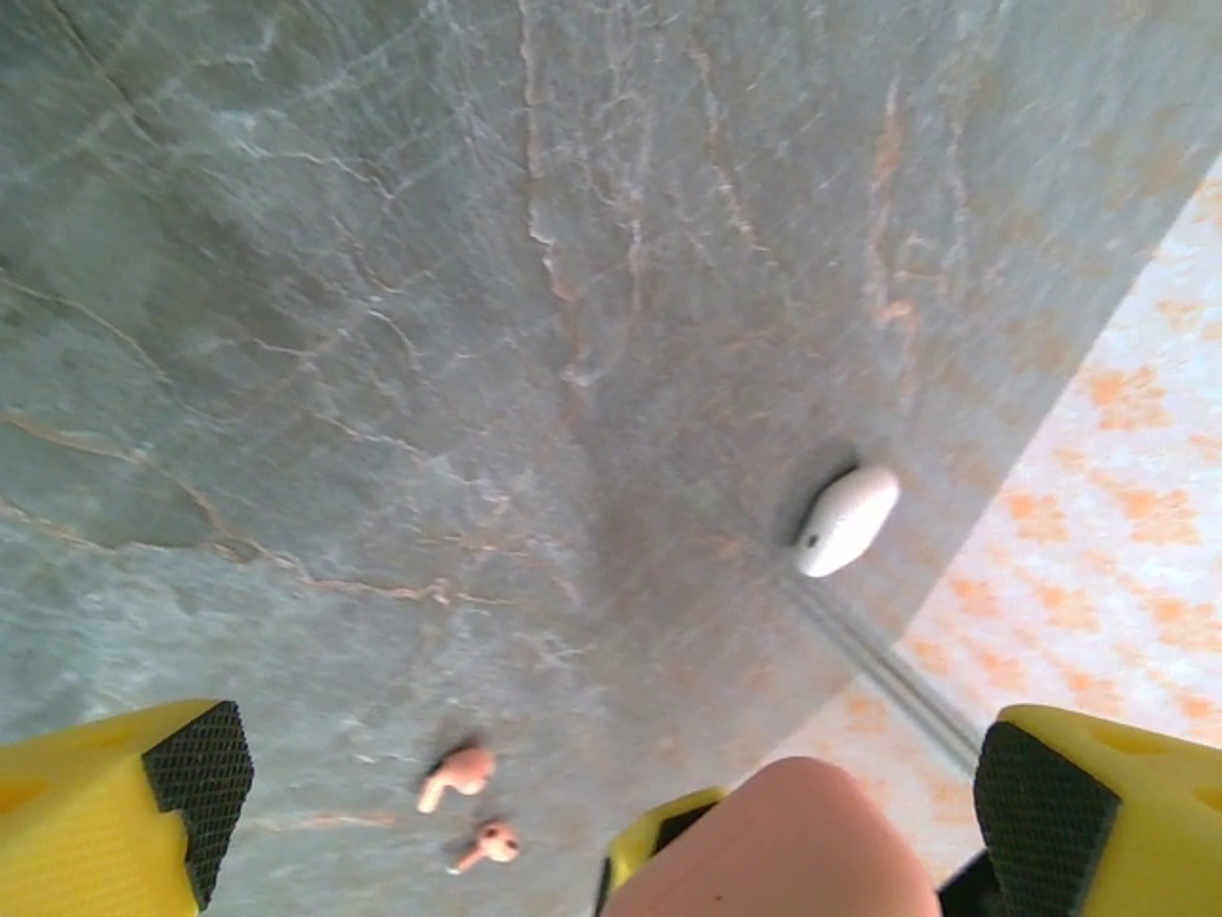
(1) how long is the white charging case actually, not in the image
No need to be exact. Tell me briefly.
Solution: In real life, the white charging case is about 6 cm long.
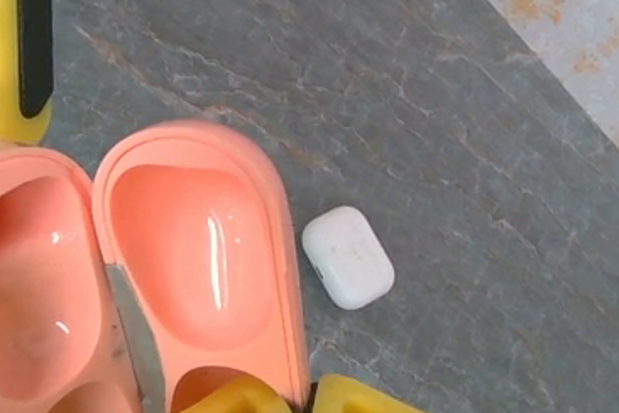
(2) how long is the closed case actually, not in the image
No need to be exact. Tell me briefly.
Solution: In real life, the closed case is about 6 cm long.
